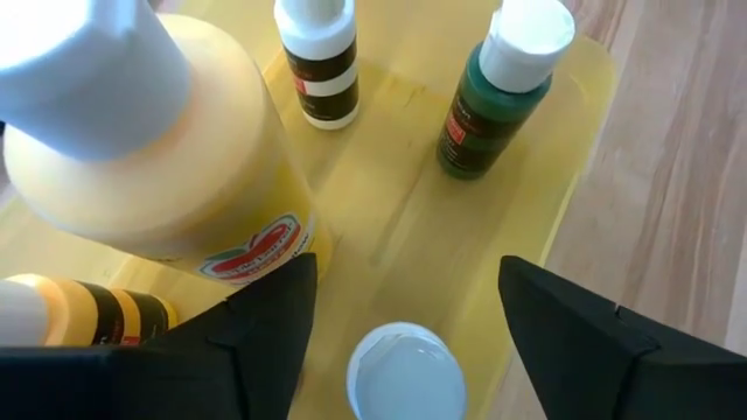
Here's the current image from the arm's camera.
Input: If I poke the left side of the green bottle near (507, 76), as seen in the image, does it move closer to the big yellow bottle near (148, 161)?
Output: No.
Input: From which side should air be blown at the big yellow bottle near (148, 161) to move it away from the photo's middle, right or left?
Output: Right.
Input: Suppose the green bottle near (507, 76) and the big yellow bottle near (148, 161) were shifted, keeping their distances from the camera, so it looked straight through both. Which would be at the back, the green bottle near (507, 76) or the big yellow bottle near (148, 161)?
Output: The green bottle.
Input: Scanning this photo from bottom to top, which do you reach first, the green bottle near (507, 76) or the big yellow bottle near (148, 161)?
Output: The big yellow bottle.
